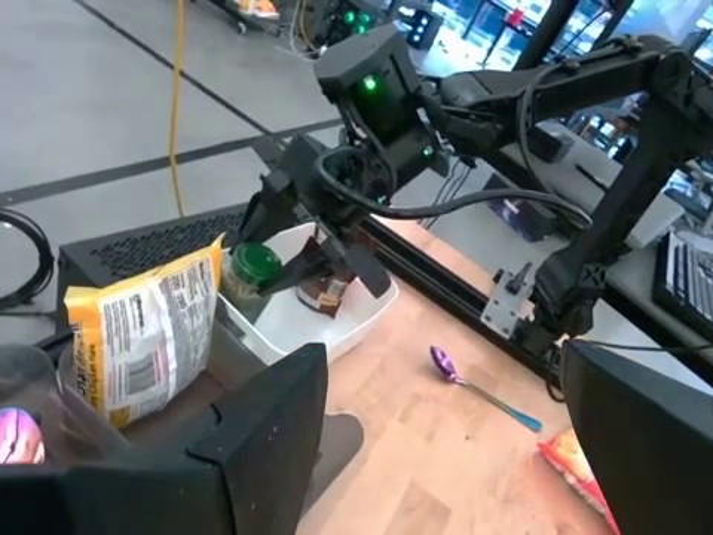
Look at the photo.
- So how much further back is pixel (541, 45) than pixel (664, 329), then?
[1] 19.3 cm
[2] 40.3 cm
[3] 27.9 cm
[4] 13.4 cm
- [4] 13.4 cm
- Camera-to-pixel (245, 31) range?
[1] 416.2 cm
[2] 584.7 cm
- [1] 416.2 cm
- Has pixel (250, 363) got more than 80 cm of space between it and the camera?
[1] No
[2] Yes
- [1] No
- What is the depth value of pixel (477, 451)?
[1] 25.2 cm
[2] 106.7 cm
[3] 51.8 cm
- [3] 51.8 cm
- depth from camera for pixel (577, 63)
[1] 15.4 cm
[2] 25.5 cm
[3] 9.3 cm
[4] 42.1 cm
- [4] 42.1 cm
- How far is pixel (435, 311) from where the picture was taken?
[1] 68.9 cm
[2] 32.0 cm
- [1] 68.9 cm
